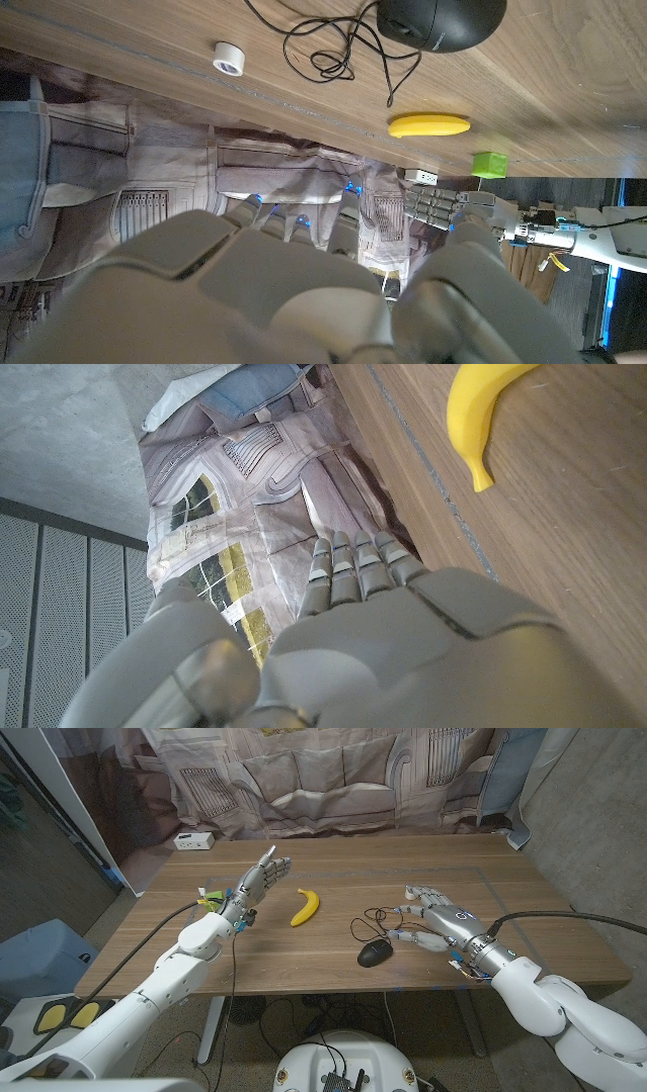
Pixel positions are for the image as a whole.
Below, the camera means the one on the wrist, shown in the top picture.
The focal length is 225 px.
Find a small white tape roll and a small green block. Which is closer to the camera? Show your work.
Small white tape roll: at (230, 57), depth ~ 32.1 cm
Small green block: at (493, 164), depth ~ 59.2 cm
Depths: 32.1 < 59.2
Closer to the camera: small white tape roll
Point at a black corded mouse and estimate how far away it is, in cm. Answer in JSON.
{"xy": [440, 23], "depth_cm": 18.8}
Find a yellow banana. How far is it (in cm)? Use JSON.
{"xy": [430, 124], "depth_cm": 42.2}
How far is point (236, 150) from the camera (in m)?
0.683
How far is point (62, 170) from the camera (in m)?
0.551
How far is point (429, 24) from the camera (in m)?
0.191
